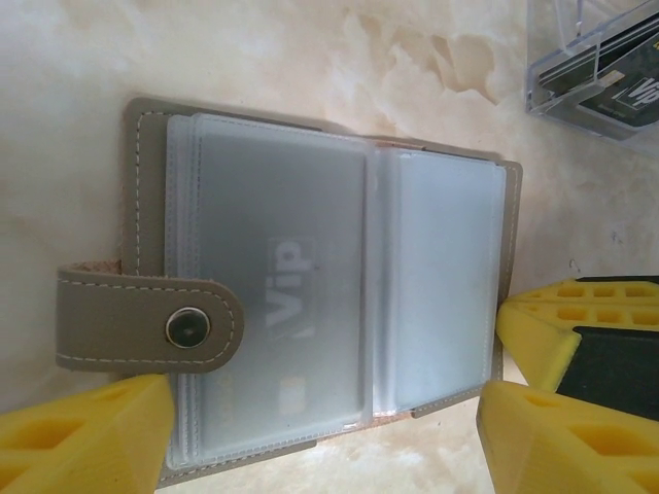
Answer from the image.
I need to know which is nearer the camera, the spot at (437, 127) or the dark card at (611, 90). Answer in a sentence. Comparing the spot at (437, 127) and the dark card at (611, 90), the smaller distance from the camera belongs to the spot at (437, 127).
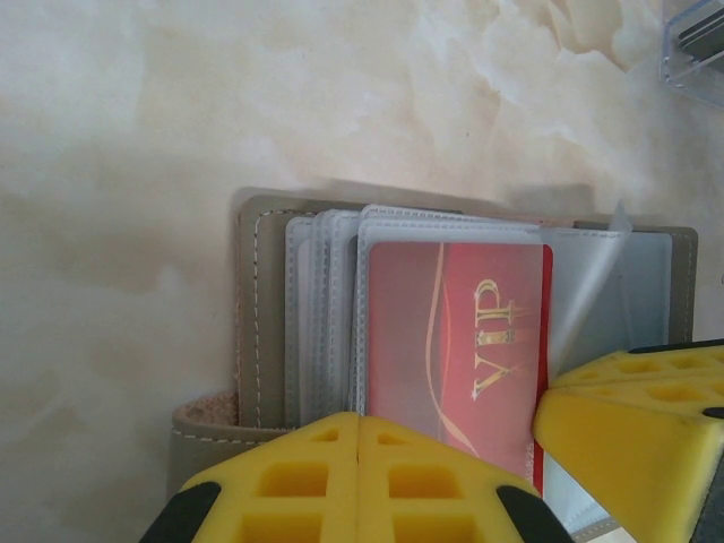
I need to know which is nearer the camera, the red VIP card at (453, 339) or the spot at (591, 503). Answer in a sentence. Comparing the red VIP card at (453, 339) and the spot at (591, 503), the smaller distance from the camera belongs to the red VIP card at (453, 339).
